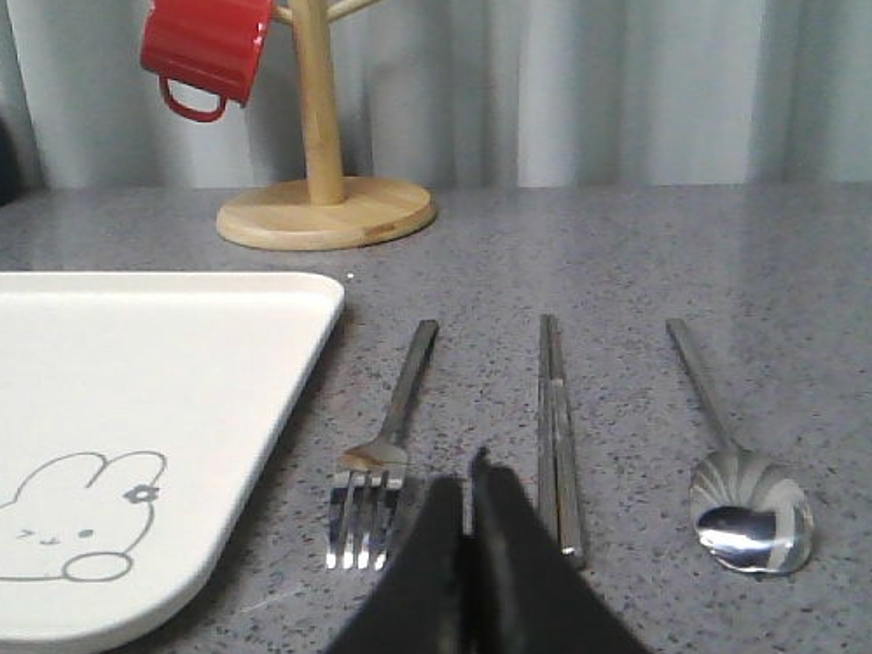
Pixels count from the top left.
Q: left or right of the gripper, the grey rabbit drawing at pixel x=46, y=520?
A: left
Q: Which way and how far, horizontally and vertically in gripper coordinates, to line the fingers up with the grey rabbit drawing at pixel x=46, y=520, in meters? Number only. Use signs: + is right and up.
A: [-0.139, -0.097]
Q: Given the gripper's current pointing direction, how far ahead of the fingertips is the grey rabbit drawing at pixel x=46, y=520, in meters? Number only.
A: 0.143
